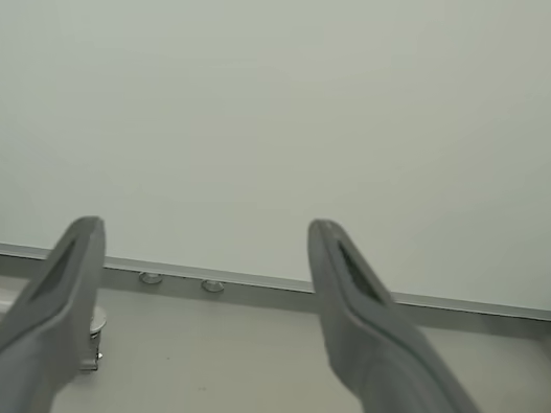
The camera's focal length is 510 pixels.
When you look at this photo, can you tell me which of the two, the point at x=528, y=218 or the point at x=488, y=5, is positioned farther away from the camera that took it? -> point at x=528, y=218
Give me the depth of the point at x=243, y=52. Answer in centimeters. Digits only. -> 56.8
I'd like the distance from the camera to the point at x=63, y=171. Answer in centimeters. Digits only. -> 61.0
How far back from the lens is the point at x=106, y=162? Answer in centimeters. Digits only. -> 61.3
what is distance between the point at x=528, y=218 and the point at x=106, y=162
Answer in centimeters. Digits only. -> 56.2
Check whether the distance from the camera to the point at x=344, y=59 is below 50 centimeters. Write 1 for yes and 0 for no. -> 0
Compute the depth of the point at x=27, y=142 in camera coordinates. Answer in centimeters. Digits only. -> 58.2
